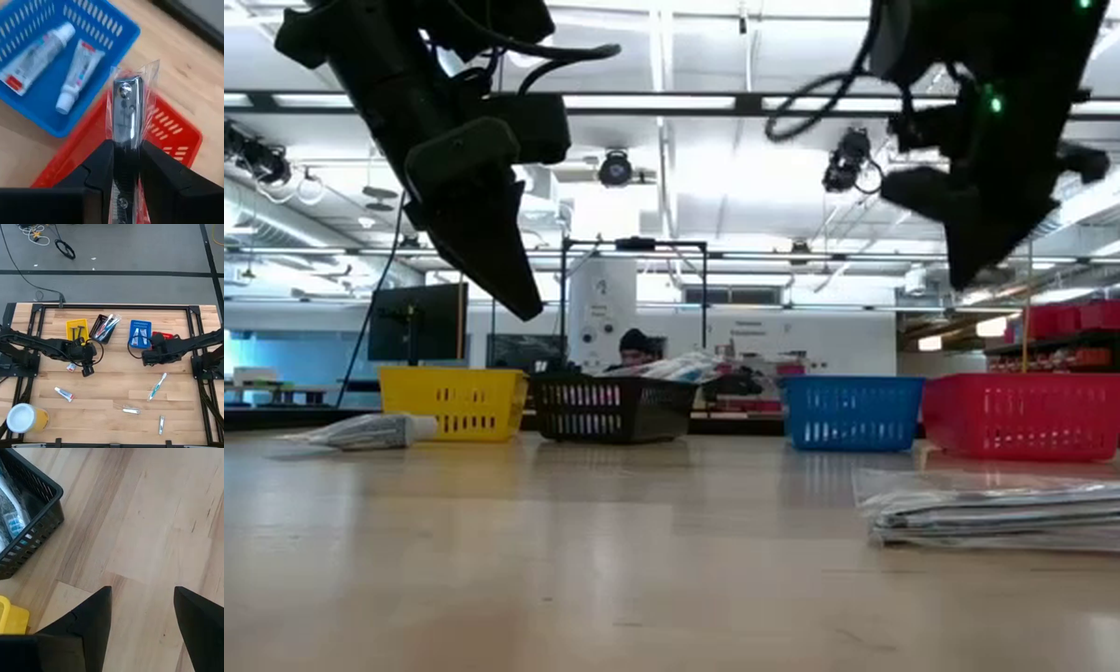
Input: Distance of the spot at pixel column 118, row 540 from the lens?
Output: About 211 mm.
Input: How far away does the spot at pixel column 104, row 613 sit from the point where this was shot?
Output: 85 mm, roughly.
Input: Which one is more in the foreground, the spot at pixel column 86, row 610 or the spot at pixel column 217, row 545?
Output: It looks like the spot at pixel column 86, row 610 is nearer.
Input: depth of the spot at pixel column 130, row 640
Output: Close to 185 mm.
Input: how far between the spot at pixel column 161, row 498 and the spot at pixel column 217, row 545
Output: Roughly 77 mm.
Input: Give the depth of the spot at pixel column 160, row 531 relative to the camera.
Output: Roughly 207 mm.
Input: What's the z-distance of the spot at pixel column 161, row 498 from the camera?
Output: I'd say 216 mm.
